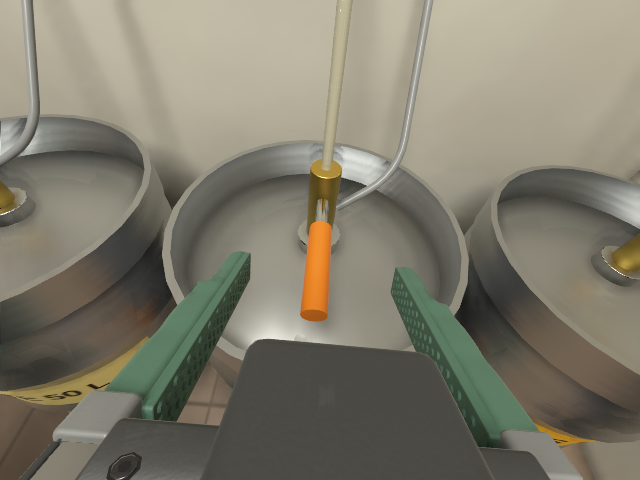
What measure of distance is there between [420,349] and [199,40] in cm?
59.8

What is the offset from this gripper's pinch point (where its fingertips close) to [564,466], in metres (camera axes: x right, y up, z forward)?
(0.052, -0.031, -0.103)

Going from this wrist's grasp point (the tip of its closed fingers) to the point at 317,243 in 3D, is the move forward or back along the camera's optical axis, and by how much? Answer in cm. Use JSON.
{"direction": "forward", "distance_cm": 12.0}

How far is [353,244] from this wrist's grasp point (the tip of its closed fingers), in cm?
26.7

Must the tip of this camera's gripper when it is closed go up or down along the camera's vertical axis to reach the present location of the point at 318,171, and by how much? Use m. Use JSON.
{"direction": "up", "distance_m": 0.094}

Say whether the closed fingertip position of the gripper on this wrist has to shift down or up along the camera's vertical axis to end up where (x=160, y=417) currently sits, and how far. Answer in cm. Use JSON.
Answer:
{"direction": "down", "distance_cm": 2.6}

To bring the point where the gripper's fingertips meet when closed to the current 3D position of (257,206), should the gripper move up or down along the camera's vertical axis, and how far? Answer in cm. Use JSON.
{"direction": "up", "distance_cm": 7.3}

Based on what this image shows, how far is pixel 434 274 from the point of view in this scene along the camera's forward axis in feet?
1.42

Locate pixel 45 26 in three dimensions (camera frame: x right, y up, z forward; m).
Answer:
(-0.468, 0.364, 0.501)

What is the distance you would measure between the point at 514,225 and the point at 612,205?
219 millimetres

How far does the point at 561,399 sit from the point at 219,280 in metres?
0.49

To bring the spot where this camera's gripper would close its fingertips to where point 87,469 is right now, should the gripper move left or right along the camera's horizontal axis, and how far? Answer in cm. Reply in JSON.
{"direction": "left", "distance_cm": 3.8}

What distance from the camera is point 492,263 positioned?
0.41m

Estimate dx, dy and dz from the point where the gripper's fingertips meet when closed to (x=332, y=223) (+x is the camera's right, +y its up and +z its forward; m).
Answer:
(0.015, 0.040, 0.217)

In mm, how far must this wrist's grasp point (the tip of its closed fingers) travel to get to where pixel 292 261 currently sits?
239

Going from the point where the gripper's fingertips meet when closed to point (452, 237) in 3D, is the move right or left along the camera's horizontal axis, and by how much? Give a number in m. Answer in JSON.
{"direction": "right", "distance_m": 0.185}

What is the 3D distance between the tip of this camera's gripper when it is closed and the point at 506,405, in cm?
10.4

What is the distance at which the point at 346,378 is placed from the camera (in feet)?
0.14

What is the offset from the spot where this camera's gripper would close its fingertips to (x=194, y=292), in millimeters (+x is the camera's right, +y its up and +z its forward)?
(-52, -2, -49)

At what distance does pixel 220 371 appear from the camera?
1.424 feet
